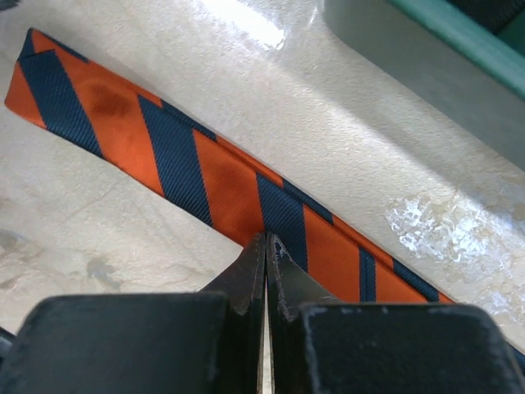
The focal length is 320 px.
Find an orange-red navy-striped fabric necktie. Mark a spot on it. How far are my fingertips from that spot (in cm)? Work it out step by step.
Where the fingertips would meet: pixel (265, 241), depth: about 14.9 cm
Orange-red navy-striped fabric necktie: pixel (61, 90), depth: about 13.3 cm
Forward = object depth - fingertip depth = 13.3 - 14.9 = -1.6 cm
Right of the fingertips: about -8.5 cm
Down from the fingertips: about -6.4 cm
Distance = sqrt(forward^2 + right^2 + down^2) = sqrt((-1.6)^2 + (-8.5)^2 + (-6.4)^2) = 10.8 cm
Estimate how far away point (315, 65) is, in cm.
13.7
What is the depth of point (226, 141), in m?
0.147
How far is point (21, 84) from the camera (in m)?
0.134
